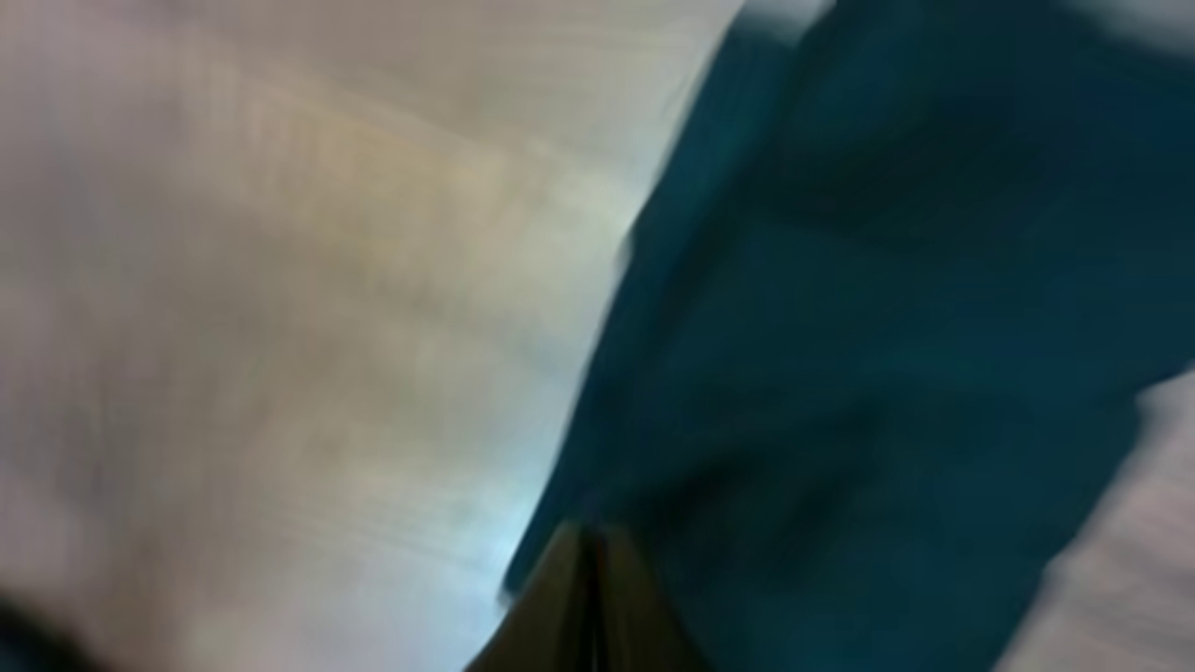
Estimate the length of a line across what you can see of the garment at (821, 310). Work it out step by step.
Real size ≈ 18.8 cm
Edge pixels: (631, 237), (1135, 431)
Size in pixels = √((1135 - 631)² + (431 - 237)²) = 540 px
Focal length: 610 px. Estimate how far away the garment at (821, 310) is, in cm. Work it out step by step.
Depth = focal length × real size / size in pixels = 610 × 18.8 / 540 = 21.2 cm
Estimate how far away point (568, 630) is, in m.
0.064
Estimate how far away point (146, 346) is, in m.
0.323
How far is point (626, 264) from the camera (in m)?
0.245
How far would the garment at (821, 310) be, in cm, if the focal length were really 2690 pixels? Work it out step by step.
Depth = focal length × real size / size in pixels = 2690 × 18.8 / 540 = 93.7 cm
